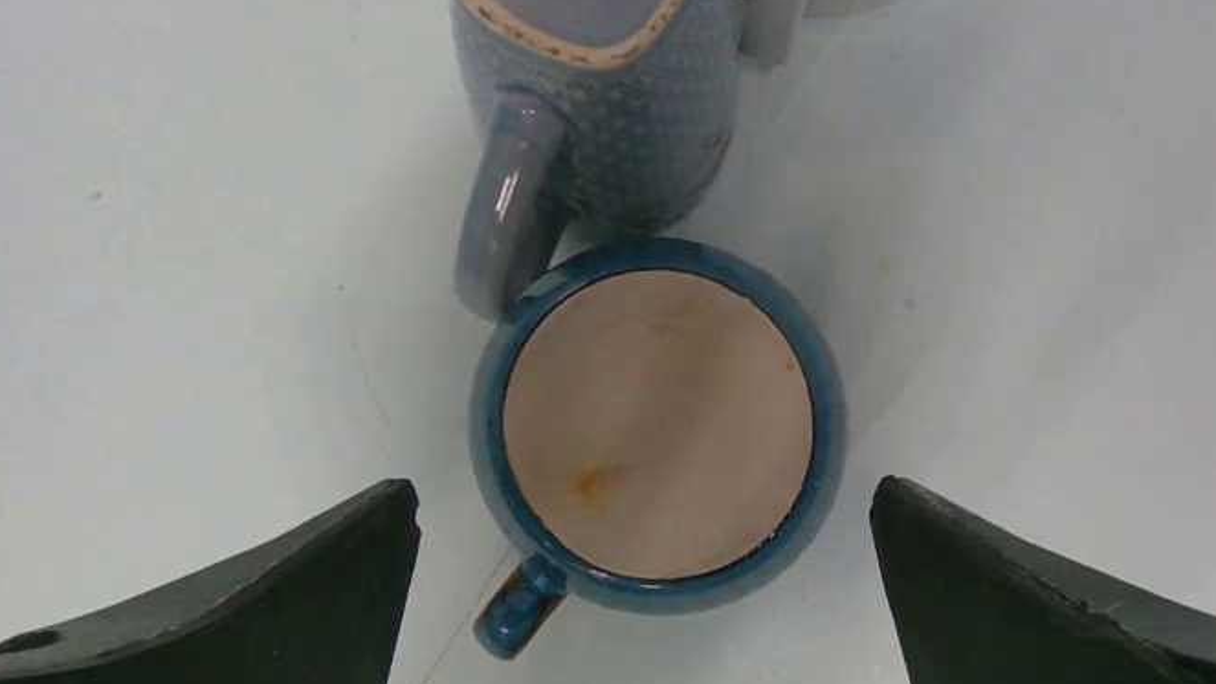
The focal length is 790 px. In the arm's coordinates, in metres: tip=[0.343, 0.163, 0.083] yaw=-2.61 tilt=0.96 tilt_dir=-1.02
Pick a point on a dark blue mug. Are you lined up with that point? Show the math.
Dark blue mug: pixel (659, 397)
Spot straight below the gripper: (644, 493)
Offset right in the image ≈ 0.003 m
Offset up in the image ≈ 0.019 m
Image right, in the arm's axes = (cos(yaw), sin(yaw)) = (cos(-2.61), sin(-2.61)) = (-0.862, -0.507)
Image up, in the arm's axes = (-sin(yaw), cos(yaw)) = (0.507, -0.862)
Move = offset right × image right + offset up × image up = 0.003 × (-0.862, -0.507) + 0.019 × (0.507, -0.862) = (0.007, -0.018) m
Goal = tip + move = (0.343, 0.163) + (0.007, -0.018) = (0.350, 0.145) m
Length of the move = √(0.007² + (-0.018)²) = 0.019 m
Lined up (within 0.02 m)? 0.019 < 0.02, so yes
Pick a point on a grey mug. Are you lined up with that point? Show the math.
Grey mug: pixel (593, 39)
Spot straight below the gripper: (644, 493)
Offset right in the image ≈ -0.008 m
Offset up in the image ≈ 0.079 m
Image right, in the arm's axes = (cos(yaw), sin(yaw)) = (cos(-2.61), sin(-2.61)) = (-0.862, -0.507)
Image up, in the arm's axes = (-sin(yaw), cos(yaw)) = (0.507, -0.862)
Move = offset right × image right + offset up × image up = -0.008 × (-0.862, -0.507) + 0.079 × (0.507, -0.862) = (0.047, -0.064) m
Goal = tip + move = (0.343, 0.163) + (0.047, -0.064) = (0.390, 0.099) m
Length of the move = √(0.047² + (-0.064)²) = 0.079 m
Lined up (within 0.02 m)? 0.079 ≥ 0.02, so no
